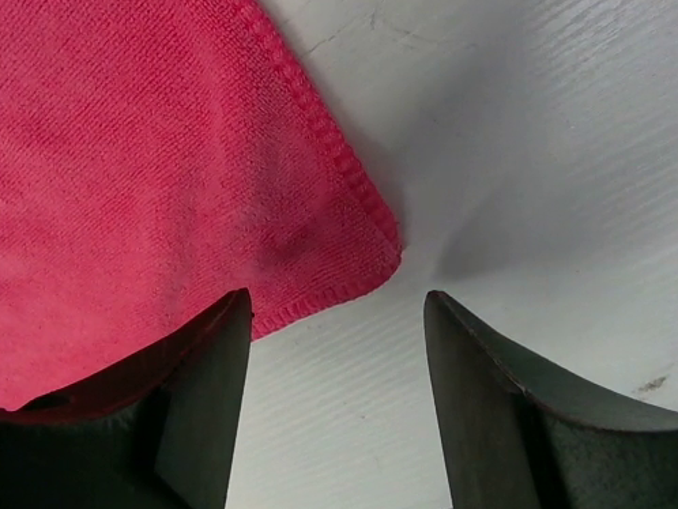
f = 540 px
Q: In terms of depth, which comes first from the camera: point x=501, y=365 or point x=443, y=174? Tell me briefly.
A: Point x=501, y=365 sits closer.
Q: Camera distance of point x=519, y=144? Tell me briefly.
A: The camera is 5.1in from point x=519, y=144.
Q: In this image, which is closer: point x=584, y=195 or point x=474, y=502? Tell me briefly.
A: point x=474, y=502
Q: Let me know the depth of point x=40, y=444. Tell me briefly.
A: Roughly 1.9in from the viewpoint.
